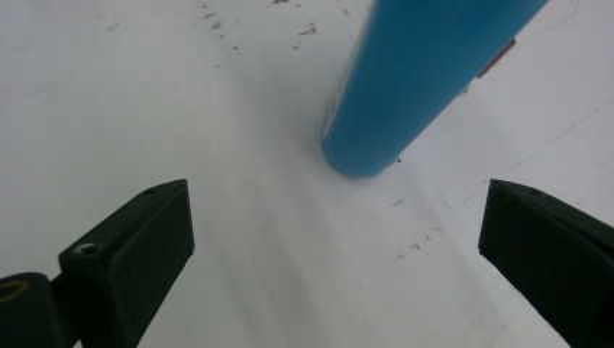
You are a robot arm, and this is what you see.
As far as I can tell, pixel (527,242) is 78 mm from the camera.
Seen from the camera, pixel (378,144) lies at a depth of 147 mm.
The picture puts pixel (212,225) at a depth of 177 mm.
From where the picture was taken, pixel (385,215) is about 189 mm away.
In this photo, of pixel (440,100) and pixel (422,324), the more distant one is pixel (422,324).
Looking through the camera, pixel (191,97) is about 200 mm away.
